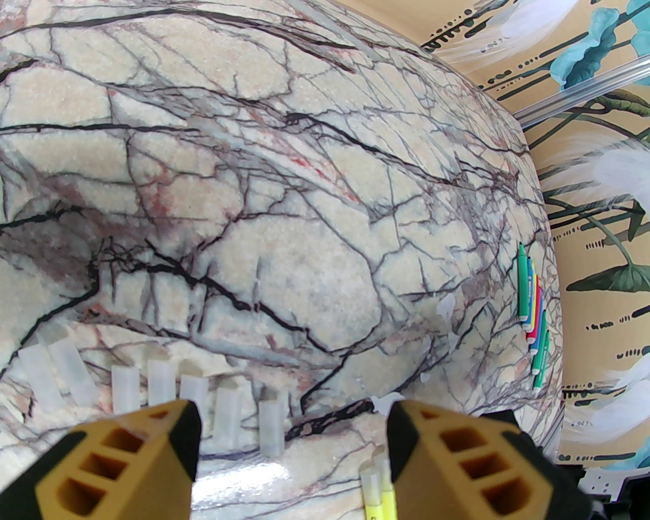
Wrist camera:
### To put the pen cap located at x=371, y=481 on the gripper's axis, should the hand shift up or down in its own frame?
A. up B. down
B

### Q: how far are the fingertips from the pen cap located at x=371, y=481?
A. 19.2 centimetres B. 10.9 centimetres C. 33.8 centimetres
A

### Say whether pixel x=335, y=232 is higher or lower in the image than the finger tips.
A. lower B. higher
B

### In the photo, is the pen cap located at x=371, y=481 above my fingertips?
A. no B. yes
A

